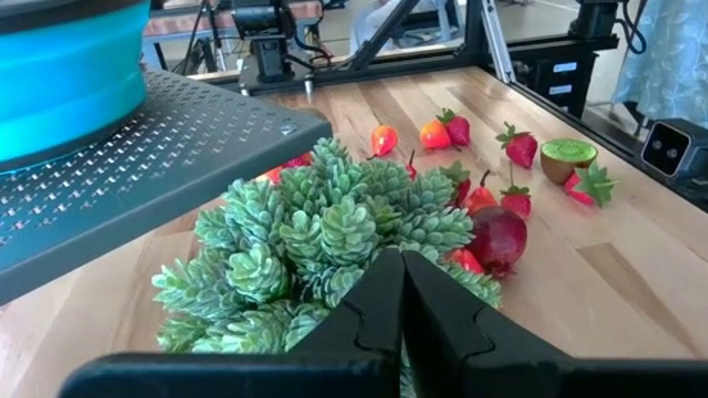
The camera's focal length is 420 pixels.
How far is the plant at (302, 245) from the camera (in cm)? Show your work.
Actual size ~ 12.7 cm
Edge pixels: (153, 278), (461, 210)
Size in the image = sqrt((461 - 153)**2 + (278 - 210)**2) = 315 px
Distance = focal length * actual size / size in the image = 420 * 12.7 / 315 = 16.9 cm
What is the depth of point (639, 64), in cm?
272.1
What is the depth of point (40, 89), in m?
0.198
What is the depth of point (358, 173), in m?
0.180
